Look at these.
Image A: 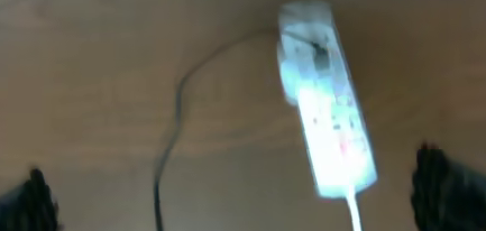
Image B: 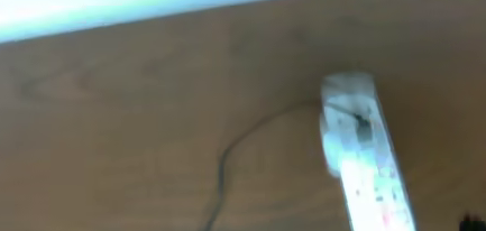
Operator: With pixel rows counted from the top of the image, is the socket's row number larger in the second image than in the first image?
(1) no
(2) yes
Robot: 2
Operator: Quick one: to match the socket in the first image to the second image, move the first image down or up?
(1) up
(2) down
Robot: 2
